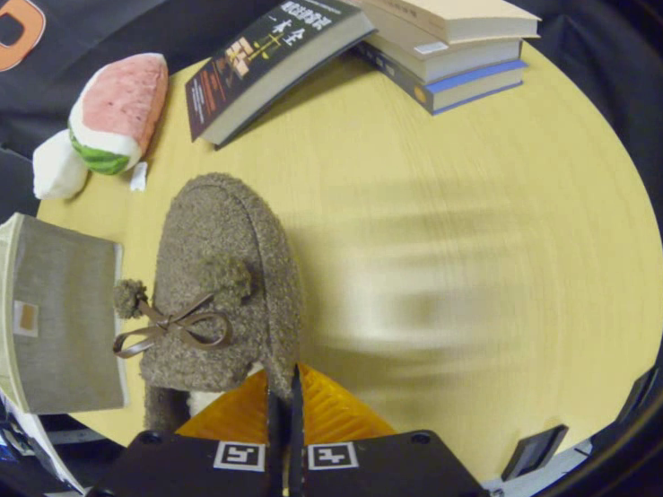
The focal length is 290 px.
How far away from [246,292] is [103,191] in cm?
46.8

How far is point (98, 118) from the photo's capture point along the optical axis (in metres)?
0.272

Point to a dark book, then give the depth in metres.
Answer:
[273,56], 0.249 metres

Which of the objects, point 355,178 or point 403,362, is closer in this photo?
point 403,362

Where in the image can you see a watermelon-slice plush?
[118,111]

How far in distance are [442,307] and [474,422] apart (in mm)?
133

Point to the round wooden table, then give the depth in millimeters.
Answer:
(474, 181), 251 millimeters

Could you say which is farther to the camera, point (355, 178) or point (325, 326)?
point (355, 178)

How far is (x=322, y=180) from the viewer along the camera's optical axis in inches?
11.38

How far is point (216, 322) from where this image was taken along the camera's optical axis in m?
0.121

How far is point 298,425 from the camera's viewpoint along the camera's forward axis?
0.084 meters

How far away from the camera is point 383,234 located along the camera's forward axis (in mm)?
258

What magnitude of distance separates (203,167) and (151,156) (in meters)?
0.135

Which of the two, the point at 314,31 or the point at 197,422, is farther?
the point at 314,31

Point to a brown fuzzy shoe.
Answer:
(227, 271)

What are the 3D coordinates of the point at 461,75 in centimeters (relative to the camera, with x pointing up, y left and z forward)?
(21.2, -15.2, 23.7)

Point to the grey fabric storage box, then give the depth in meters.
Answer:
(56,317), 0.205 meters

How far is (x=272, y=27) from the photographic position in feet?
0.851

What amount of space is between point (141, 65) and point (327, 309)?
1.823 feet

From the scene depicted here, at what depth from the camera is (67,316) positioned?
22.2 cm

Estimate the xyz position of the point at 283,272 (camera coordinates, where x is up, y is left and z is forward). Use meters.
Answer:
(-0.013, 0.023, 0.140)

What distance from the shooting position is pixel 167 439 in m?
0.057
